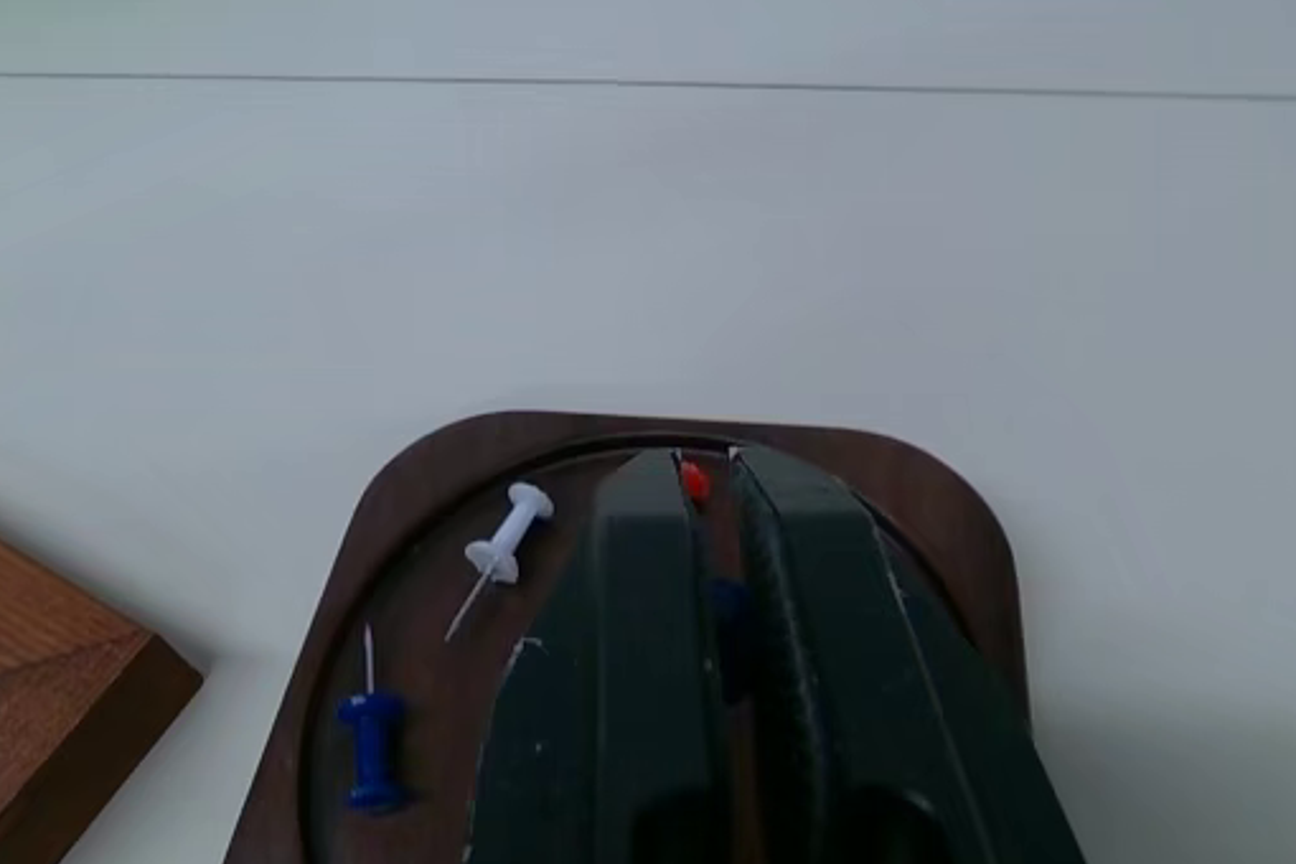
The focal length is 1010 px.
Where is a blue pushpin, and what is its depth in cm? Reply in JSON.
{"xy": [372, 712], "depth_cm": 12.7}
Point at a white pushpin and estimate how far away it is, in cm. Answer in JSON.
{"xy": [491, 557], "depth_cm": 13.9}
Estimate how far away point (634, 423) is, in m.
0.152
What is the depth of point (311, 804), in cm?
12.2
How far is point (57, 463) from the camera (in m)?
0.169
